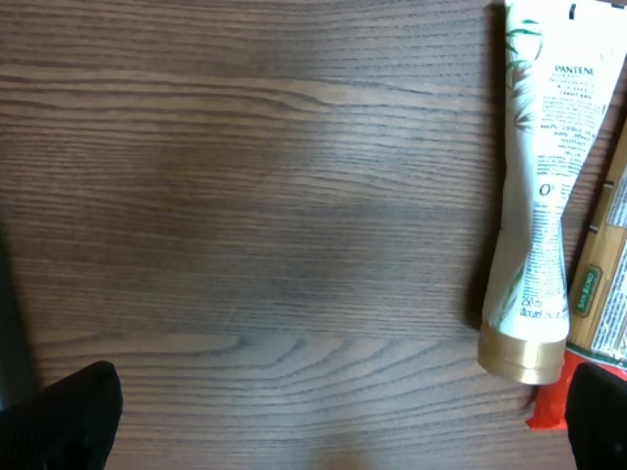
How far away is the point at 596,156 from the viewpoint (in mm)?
252

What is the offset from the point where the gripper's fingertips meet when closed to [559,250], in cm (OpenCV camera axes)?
(12.7, -2.6, 12.3)

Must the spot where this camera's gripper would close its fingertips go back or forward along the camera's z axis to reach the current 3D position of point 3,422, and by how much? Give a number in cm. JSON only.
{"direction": "back", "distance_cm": 2.6}

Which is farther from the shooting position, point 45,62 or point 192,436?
point 192,436

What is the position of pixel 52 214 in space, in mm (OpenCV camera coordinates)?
(-158, -12, 266)

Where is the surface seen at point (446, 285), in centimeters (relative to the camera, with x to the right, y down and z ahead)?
(8.7, 3.3, 27.4)

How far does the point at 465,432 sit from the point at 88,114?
32.5 centimetres

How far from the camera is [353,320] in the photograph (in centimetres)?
28.0

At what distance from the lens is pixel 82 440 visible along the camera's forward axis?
0.280ft

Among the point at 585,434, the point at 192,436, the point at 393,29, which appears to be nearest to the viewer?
the point at 585,434

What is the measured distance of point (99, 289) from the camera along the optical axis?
27.7 cm

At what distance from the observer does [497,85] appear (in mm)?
244

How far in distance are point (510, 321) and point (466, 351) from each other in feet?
0.213

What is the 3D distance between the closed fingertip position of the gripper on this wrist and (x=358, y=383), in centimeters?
20.9

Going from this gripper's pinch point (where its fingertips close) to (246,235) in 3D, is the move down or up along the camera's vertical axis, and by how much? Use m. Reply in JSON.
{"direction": "up", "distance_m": 0.034}

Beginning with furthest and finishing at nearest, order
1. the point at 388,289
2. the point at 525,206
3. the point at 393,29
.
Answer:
the point at 388,289, the point at 393,29, the point at 525,206

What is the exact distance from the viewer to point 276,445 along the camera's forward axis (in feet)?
0.996

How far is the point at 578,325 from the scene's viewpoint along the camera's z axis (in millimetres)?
256

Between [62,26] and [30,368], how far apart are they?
0.706 ft

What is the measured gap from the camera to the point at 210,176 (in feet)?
0.851

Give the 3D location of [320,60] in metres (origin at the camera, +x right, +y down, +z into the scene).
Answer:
(0.004, -0.100, 0.243)

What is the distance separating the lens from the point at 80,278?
0.276 meters

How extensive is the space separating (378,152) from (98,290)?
19.7 cm

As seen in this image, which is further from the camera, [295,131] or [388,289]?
[388,289]

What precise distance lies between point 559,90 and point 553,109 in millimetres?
10

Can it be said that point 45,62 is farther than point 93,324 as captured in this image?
No

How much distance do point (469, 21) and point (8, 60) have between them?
26.1cm
